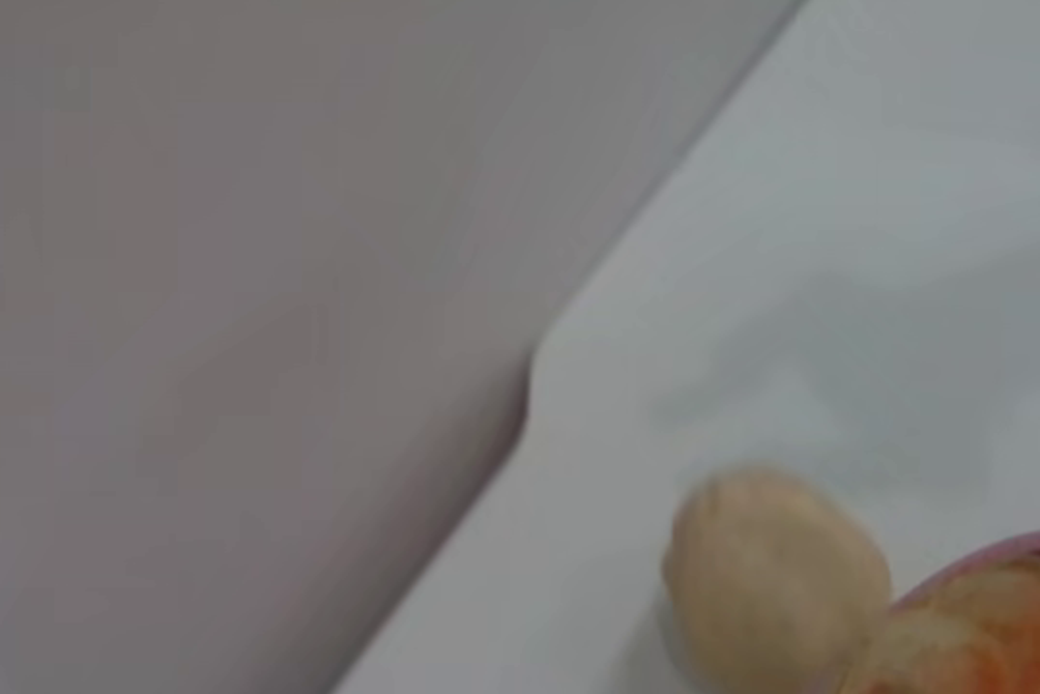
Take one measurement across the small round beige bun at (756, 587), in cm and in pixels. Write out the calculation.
Real size ≈ 5.5 cm
Edges: (691, 653), (837, 506)
Size in the image = √((837 − 691)² + (653 − 506)²) = 207 px
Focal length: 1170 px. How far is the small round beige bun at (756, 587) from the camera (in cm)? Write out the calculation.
Depth = focal length × real size / size in the image = 1170 × 5.5 / 207 = 31.1 cm
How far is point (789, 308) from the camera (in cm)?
43.4
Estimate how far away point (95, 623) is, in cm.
35.3
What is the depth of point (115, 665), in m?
0.362
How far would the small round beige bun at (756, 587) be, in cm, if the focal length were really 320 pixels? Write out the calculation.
Depth = focal length × real size / size in the image = 320 × 5.5 / 207 = 8.5 cm
